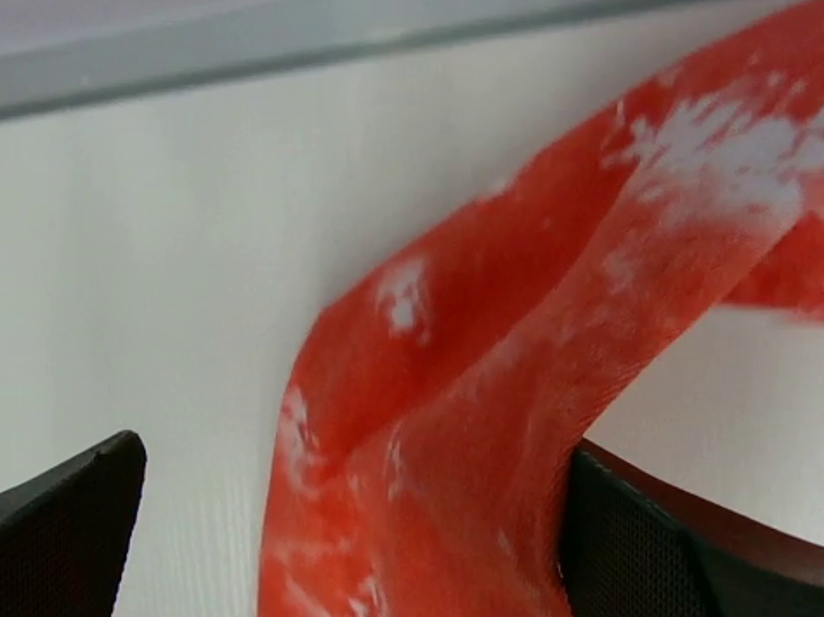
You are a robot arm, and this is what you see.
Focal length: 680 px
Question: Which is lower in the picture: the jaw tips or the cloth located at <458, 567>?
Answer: the cloth located at <458, 567>

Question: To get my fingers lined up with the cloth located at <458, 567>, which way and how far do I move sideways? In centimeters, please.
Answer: 2.9 centimeters right

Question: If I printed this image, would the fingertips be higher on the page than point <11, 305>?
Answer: no

